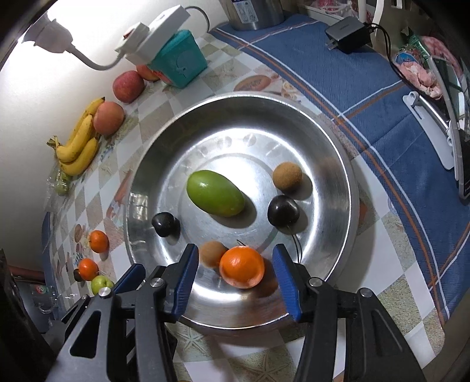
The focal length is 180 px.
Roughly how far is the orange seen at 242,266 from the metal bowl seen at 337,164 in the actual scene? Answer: The orange seen at 242,266 and the metal bowl seen at 337,164 sit about 10.9 cm from each other.
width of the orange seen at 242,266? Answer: Side to side, the width of the orange seen at 242,266 is about 3.7 cm.
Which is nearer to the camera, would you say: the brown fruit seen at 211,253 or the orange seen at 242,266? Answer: Weighing the brown fruit seen at 211,253 against the orange seen at 242,266 for camera distance, the nearer is the orange.
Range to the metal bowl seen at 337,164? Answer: The metal bowl seen at 337,164 is at a depth of 12.4 cm.
